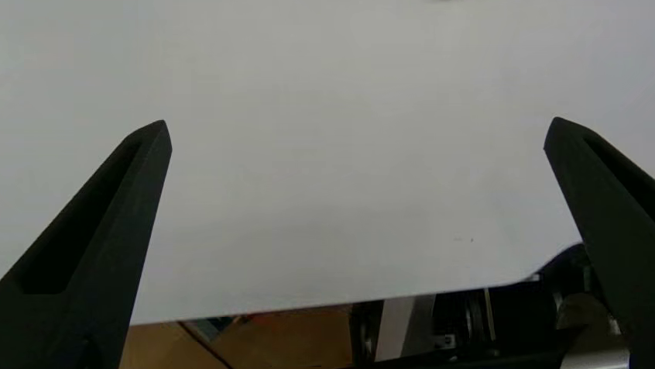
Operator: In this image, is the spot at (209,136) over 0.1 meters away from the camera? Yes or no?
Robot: Yes
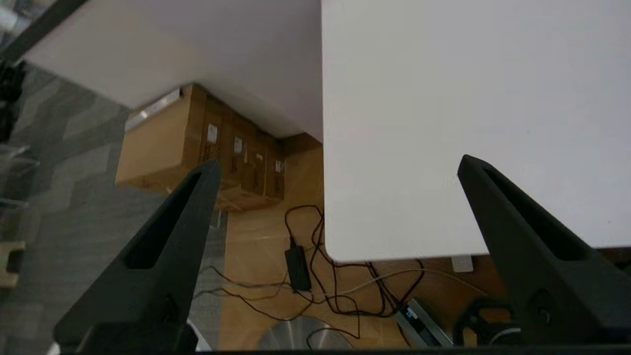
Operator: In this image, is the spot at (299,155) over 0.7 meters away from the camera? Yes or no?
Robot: Yes
